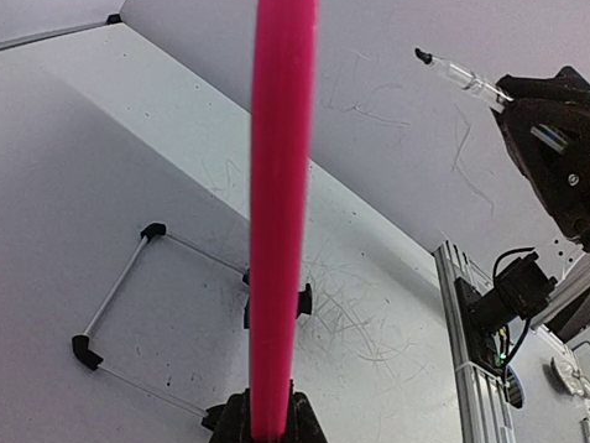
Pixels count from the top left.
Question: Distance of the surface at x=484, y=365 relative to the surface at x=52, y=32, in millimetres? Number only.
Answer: 796

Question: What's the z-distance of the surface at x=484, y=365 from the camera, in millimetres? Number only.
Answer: 543

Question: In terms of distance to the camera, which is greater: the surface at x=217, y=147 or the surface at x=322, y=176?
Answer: surface at x=322, y=176

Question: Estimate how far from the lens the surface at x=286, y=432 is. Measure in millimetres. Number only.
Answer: 78

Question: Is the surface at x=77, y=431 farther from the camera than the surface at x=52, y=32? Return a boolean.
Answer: false

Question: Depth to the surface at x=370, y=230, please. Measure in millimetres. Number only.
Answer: 657

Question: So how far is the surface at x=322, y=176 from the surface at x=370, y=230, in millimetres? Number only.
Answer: 119

